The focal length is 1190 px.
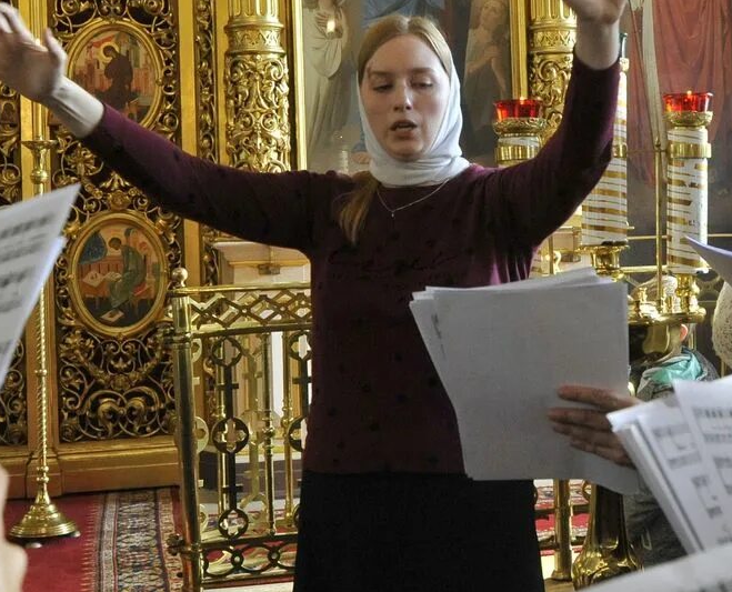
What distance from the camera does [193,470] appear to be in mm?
3659

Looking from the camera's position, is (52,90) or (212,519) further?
(212,519)

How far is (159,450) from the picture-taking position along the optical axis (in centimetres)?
629

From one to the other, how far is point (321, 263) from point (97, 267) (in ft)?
14.7

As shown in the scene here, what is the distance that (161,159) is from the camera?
223 cm

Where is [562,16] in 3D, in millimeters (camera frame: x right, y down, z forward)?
(1118, -1590, 6766)

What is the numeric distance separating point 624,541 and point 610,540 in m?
0.04

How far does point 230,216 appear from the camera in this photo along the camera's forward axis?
2249 millimetres

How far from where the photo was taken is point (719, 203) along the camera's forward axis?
707 centimetres

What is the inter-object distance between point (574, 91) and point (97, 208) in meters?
4.89

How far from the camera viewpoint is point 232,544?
3.72 metres

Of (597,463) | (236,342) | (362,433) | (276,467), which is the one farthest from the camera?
(276,467)

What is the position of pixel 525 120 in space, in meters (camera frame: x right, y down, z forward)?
(0.42, -0.46, 3.14)

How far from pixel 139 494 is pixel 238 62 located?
231cm

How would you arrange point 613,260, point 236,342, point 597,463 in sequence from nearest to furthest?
point 597,463, point 613,260, point 236,342

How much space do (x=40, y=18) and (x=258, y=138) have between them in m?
1.30

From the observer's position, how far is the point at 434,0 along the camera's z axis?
6.74 metres

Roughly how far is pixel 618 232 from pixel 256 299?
1.55 m

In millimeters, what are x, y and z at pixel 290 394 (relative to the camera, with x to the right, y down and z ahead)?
(-253, 332, 4015)

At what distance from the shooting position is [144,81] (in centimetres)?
652

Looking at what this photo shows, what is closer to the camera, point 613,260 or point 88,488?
point 613,260

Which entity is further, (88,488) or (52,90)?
(88,488)

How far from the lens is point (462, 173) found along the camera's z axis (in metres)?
2.18
